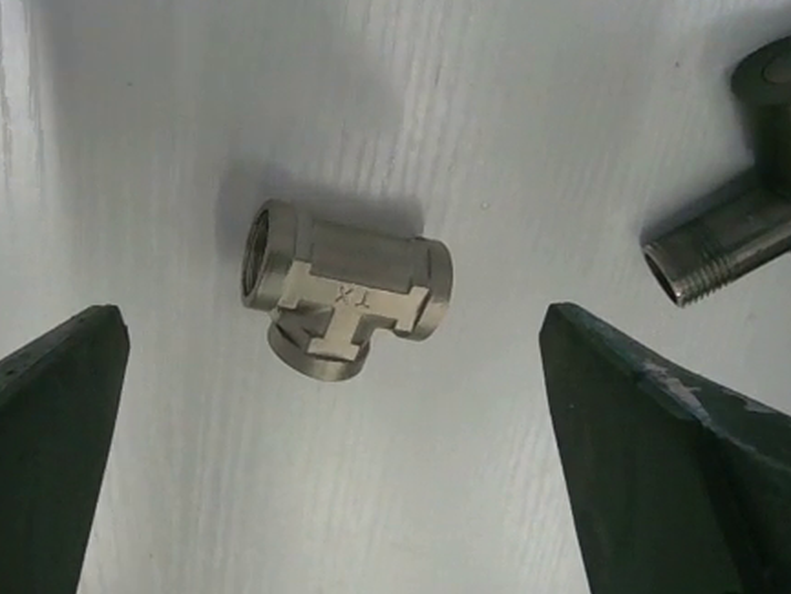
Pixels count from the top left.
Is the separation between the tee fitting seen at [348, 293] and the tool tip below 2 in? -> Yes
